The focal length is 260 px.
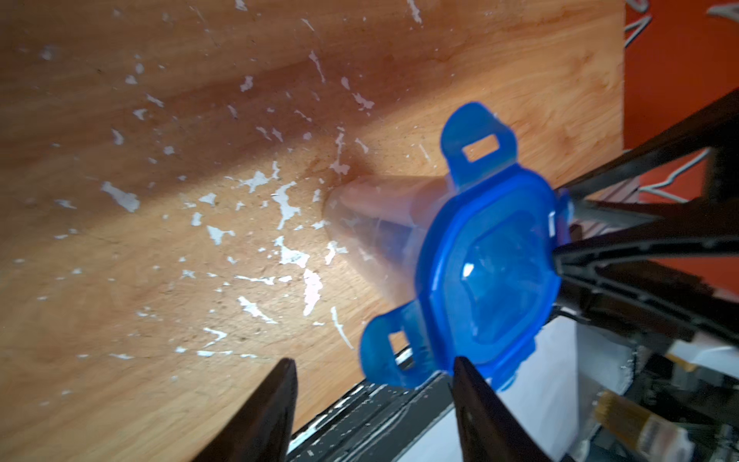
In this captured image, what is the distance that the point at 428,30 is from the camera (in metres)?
0.234

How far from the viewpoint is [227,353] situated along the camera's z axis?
0.660ft

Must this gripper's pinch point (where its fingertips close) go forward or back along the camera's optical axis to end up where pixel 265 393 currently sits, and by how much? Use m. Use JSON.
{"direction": "back", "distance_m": 0.020}

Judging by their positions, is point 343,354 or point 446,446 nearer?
point 343,354

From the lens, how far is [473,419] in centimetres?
7.2

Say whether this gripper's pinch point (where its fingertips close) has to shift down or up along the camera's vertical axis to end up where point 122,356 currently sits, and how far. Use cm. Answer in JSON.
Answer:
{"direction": "down", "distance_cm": 3.2}

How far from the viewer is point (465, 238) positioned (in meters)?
0.092

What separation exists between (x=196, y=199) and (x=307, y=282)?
0.330ft

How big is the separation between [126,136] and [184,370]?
0.154 m

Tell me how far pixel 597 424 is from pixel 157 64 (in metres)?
0.981

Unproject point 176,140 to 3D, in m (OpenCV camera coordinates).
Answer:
(-0.126, -0.049, 0.165)

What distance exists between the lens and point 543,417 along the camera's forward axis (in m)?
0.479

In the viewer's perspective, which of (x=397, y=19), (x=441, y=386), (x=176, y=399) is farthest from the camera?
(x=441, y=386)

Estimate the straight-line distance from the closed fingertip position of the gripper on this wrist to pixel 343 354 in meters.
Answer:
0.173

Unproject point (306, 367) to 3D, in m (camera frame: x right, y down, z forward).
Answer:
(-0.061, 0.123, 0.235)

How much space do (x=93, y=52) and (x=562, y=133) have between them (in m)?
0.466

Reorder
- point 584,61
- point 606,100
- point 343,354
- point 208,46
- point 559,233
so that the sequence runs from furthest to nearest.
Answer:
1. point 606,100
2. point 584,61
3. point 343,354
4. point 208,46
5. point 559,233

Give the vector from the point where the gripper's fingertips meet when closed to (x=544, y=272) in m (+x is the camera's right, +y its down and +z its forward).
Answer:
(0.082, -0.029, 0.029)

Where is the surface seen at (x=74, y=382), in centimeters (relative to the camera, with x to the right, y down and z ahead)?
(-18.8, 9.3, 16.2)

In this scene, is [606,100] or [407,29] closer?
[407,29]

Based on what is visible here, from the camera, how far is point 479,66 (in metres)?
0.268

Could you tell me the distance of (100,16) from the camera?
14.0 cm

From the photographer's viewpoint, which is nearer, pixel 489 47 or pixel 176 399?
pixel 176 399

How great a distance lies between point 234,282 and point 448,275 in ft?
0.556

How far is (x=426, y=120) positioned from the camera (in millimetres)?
249

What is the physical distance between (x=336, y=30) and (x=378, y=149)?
90 millimetres

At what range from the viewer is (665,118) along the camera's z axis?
440 mm
